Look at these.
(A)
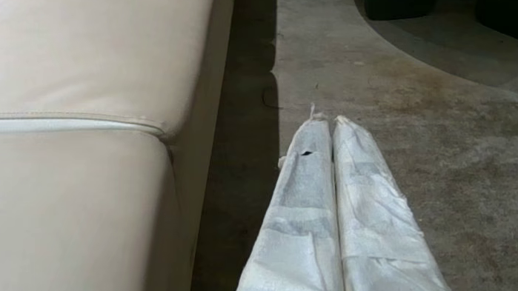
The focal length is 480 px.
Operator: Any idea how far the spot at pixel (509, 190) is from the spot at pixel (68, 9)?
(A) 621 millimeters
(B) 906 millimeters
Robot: B
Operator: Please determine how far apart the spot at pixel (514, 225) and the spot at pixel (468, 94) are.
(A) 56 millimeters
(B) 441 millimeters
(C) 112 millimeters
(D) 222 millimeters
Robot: B
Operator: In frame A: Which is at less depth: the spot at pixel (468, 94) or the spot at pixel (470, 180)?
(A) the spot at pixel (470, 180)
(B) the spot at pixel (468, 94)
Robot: A
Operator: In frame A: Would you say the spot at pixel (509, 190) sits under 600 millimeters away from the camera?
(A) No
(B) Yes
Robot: A
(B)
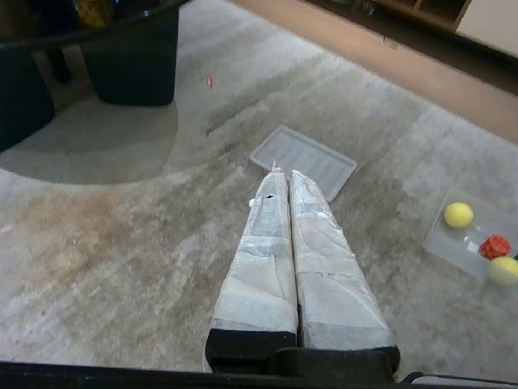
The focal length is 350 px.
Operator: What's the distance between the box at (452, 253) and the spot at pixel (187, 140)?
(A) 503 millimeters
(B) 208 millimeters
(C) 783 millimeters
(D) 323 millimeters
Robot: C
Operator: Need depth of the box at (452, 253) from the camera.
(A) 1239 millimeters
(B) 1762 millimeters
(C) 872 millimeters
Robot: C
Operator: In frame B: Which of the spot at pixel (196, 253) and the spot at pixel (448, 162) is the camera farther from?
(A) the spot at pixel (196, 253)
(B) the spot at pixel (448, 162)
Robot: B
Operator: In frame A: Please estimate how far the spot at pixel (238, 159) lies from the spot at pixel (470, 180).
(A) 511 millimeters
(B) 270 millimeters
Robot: A
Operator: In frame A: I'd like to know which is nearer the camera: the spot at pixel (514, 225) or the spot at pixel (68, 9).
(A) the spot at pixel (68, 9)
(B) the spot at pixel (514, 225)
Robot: A
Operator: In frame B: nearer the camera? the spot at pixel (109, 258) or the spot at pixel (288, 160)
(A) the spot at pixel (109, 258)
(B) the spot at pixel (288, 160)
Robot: A
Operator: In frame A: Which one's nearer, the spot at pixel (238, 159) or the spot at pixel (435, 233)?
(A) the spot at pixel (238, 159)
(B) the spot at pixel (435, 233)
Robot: B
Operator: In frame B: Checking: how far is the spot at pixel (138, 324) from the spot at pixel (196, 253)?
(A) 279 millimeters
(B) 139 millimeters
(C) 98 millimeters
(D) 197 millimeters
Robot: D
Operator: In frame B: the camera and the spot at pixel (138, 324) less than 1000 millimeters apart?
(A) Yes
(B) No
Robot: A
